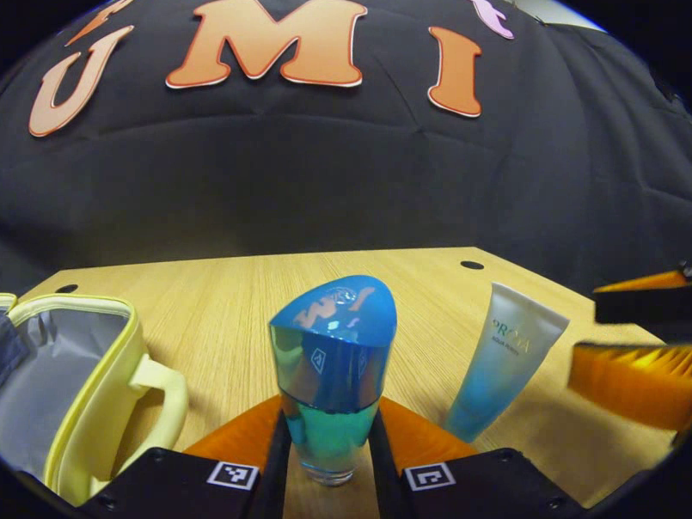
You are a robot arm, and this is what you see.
* **depth reading for the blue-capped bottle seen at (x=331, y=375):** 7.6 cm
* **camera-to-point at (x=524, y=231) distance:** 81.0 cm
* **straight-line distance the point at (x=462, y=394) to the wooden table seen at (x=229, y=306):** 31.8 cm
* **depth separation the point at (x=462, y=394) to the point at (x=209, y=154):** 30.5 cm
* **more distant: the wooden table seen at (x=229, y=306) or the point at (x=508, y=311):** the wooden table seen at (x=229, y=306)
* **farthest of the point at (x=461, y=279) and the point at (x=473, y=315):** the point at (x=461, y=279)
